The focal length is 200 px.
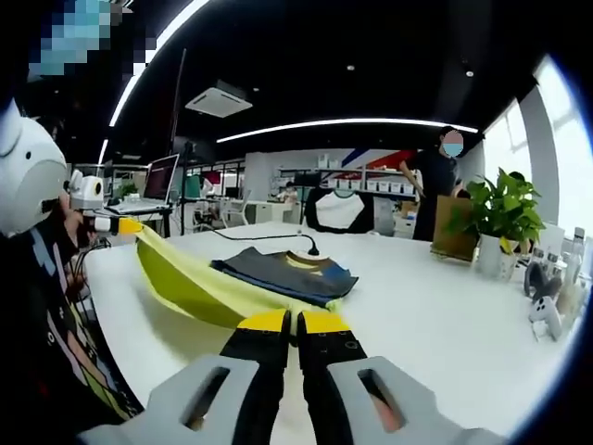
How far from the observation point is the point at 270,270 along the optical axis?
0.444 metres

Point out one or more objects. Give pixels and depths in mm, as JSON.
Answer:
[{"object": "bench", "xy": [435, 316], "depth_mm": 252}]

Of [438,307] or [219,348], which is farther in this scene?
[438,307]

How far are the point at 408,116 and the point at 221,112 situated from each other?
3.662 m

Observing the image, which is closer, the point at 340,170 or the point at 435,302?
the point at 435,302

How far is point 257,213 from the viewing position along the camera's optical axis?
3811 mm

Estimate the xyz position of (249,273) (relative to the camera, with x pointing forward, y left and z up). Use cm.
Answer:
(40.7, 9.7, -11.3)

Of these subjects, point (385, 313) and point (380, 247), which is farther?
point (380, 247)

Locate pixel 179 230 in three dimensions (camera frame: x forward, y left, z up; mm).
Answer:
(2005, 1345, -100)

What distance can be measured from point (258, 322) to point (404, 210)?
3.216m

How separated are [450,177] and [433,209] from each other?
0.333 metres

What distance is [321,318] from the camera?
95 mm

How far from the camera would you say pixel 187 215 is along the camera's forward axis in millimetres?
2152

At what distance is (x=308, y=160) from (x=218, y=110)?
3.234 meters

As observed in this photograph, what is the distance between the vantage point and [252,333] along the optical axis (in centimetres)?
8.0

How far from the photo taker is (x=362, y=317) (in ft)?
0.920

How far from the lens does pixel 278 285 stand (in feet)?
1.220

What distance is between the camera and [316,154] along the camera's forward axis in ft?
18.307
